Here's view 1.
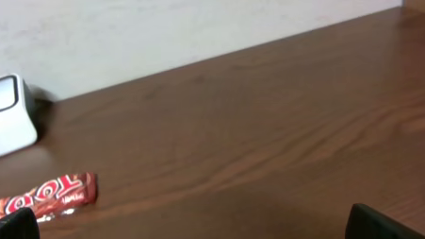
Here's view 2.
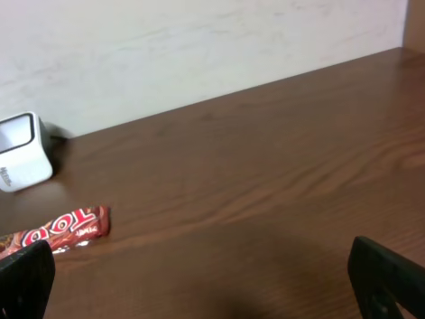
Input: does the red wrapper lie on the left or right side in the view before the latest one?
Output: left
